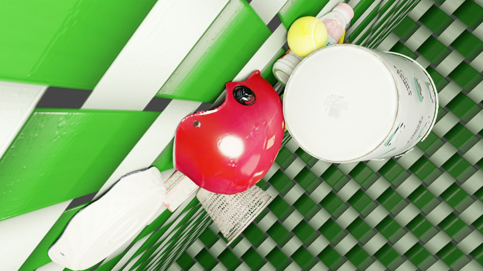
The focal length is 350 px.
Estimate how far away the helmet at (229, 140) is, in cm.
61.1
